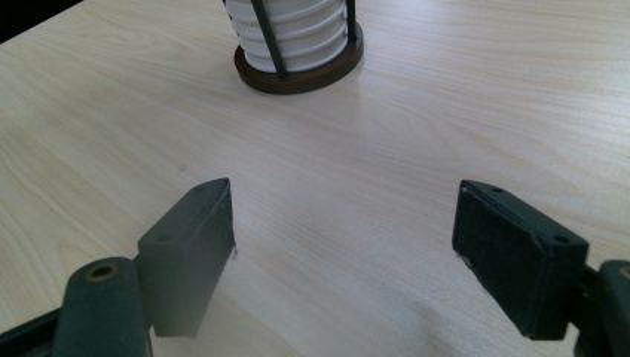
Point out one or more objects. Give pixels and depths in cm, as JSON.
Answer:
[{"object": "lowest cups", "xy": [297, 29], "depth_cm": 21.3}]

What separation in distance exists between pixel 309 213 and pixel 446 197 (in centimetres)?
7.2

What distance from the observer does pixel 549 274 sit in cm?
6.5

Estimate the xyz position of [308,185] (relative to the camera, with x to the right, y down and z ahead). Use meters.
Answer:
(-0.004, 0.004, 0.186)

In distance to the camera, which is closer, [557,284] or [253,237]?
[557,284]

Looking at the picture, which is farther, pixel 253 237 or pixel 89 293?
pixel 253 237

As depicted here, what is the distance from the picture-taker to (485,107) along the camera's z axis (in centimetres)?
19.9

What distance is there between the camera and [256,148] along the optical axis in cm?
21.2

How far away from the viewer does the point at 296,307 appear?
145 mm

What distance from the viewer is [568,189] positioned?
15.7cm

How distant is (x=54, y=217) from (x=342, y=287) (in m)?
0.190

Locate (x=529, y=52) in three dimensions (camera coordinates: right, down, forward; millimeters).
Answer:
(150, -87, 224)

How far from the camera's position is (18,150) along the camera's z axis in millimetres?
257

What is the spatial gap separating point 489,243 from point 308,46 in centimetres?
18.3

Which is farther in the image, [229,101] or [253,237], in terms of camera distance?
[229,101]

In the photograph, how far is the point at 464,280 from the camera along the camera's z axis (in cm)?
14.0

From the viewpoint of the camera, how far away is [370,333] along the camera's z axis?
133 mm

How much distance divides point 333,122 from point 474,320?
5.38 inches
